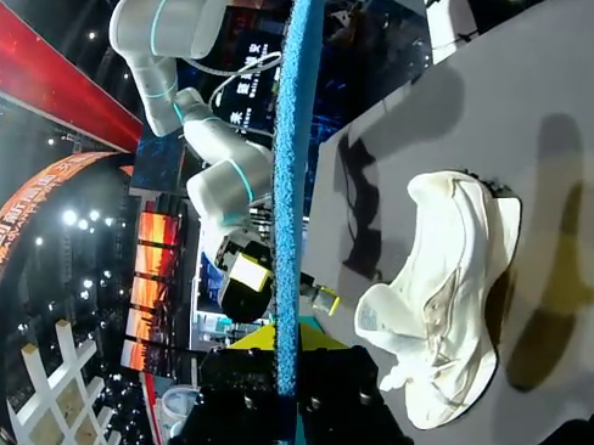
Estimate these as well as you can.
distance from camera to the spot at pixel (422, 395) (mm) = 197
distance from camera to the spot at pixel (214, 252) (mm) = 419
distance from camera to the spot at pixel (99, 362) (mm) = 4207
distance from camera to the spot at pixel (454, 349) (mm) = 179
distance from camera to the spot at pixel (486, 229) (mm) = 184
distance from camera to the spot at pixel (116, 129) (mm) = 4043
